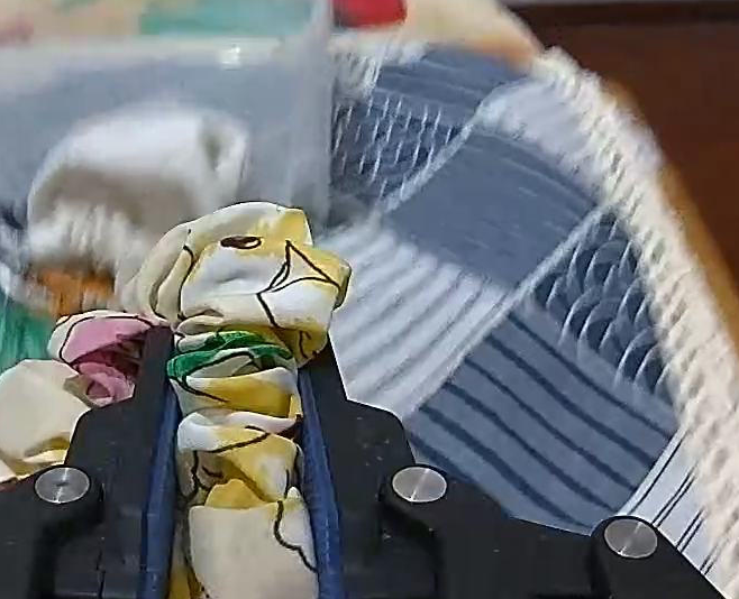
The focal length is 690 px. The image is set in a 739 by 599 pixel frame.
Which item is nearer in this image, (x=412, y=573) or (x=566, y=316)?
(x=412, y=573)

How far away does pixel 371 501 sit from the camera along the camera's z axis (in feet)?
0.27

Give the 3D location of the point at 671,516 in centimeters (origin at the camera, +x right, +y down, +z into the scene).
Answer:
(8.7, 6.3, 17.7)

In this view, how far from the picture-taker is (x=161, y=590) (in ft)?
0.22

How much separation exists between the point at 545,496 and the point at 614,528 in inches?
4.56

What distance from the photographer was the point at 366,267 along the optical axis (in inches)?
9.73

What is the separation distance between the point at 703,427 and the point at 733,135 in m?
1.50

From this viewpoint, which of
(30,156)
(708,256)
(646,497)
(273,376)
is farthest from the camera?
(708,256)

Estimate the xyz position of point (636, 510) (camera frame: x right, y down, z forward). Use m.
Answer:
(0.077, 0.061, 0.181)

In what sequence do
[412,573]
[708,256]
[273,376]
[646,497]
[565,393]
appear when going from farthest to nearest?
1. [708,256]
2. [565,393]
3. [646,497]
4. [273,376]
5. [412,573]

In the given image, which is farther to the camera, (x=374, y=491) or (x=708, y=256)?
(x=708, y=256)

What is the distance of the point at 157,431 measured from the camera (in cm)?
9.0

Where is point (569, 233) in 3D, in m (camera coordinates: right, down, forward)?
(0.075, -0.022, 0.250)

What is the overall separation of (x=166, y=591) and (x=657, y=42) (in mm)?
2012

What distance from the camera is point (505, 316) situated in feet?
0.74

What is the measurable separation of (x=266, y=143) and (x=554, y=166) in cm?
12.0

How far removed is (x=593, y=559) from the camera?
7.3cm

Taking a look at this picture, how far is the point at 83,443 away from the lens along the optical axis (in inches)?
3.37

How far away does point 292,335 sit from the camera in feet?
0.36

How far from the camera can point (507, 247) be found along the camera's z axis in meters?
0.25

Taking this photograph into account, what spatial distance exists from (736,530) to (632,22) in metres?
1.97

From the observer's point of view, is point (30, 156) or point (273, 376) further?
point (30, 156)

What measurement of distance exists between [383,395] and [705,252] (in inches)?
6.32
